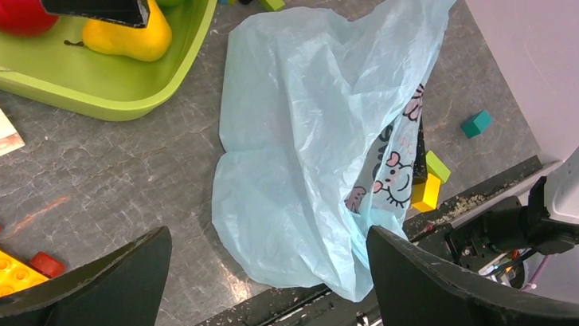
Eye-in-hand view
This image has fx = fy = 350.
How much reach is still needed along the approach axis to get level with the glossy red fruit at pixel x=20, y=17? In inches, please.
Roughly 9.7 inches.

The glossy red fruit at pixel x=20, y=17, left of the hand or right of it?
Left.

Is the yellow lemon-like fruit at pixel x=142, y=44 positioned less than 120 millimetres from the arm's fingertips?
Nope.

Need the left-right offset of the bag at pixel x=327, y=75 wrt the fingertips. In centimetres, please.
Right 5.2 centimetres.

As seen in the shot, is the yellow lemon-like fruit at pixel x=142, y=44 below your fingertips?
Nope.

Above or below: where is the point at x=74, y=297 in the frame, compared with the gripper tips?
Below.

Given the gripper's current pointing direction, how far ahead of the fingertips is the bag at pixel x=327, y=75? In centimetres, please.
Roughly 19.6 centimetres.

